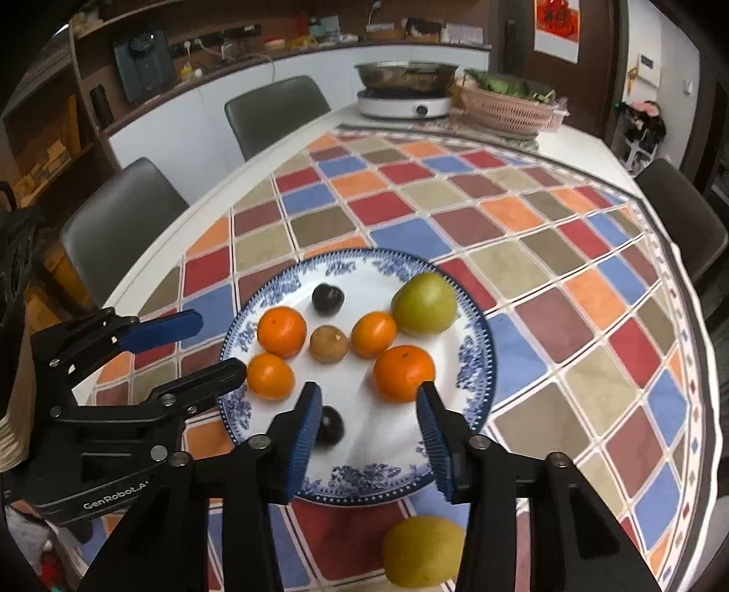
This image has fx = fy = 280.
### How far does the camera sit from the blue-and-white plate, in inches?
7.7

### Let's figure out how wide the small brown fruit @ (328, 344) is. (Unit: inches)
1.1

### Say which is nearer to the lens: the small brown fruit @ (328, 344) or the yellow fruit @ (424, 551).
yellow fruit

